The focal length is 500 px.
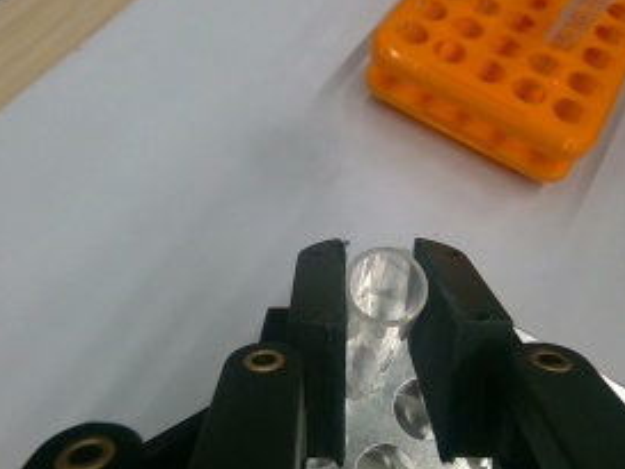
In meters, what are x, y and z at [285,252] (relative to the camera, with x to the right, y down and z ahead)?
(-0.014, 0.009, 0.253)

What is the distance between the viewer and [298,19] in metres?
0.331

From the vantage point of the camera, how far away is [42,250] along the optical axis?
0.248 metres

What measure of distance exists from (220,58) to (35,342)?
0.193m

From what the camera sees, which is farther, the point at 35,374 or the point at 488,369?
the point at 35,374

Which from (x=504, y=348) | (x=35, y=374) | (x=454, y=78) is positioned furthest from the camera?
(x=454, y=78)

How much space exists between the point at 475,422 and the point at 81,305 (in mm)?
208

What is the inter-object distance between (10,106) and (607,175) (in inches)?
13.66

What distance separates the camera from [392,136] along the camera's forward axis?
29.0 centimetres

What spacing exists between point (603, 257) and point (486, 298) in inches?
8.52

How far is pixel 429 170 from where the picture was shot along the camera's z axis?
0.280 meters

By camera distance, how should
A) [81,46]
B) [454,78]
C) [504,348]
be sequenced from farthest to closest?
[81,46]
[454,78]
[504,348]

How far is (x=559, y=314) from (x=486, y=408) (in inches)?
7.56

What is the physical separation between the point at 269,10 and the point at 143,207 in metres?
0.164

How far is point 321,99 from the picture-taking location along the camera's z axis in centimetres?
30.0

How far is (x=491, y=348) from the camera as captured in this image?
0.076 m

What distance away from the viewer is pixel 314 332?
3.04 inches

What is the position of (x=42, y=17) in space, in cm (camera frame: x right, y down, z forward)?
(-18.7, -15.1, 35.3)

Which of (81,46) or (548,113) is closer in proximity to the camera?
(548,113)

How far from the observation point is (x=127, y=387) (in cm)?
21.9

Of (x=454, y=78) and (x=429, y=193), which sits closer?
(x=454, y=78)

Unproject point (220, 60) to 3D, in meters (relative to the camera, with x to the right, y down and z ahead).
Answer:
(-0.056, -0.107, 0.311)

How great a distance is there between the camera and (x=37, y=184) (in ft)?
0.873
